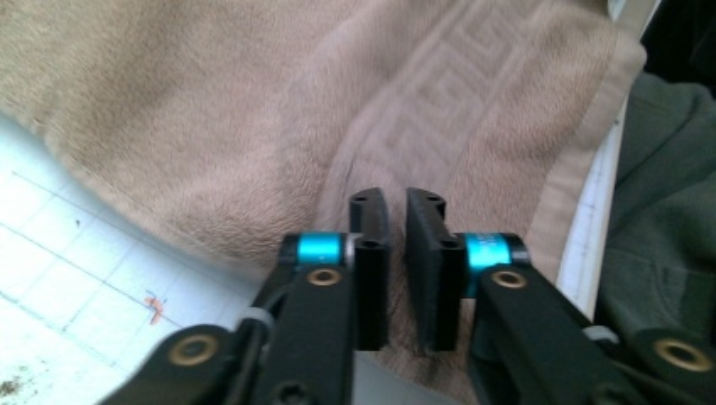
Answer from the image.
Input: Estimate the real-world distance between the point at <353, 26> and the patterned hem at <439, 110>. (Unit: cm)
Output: 6
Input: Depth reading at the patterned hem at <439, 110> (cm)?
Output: 17
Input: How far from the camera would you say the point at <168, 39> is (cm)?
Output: 17
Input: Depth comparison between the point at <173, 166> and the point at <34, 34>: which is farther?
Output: point at <34, 34>
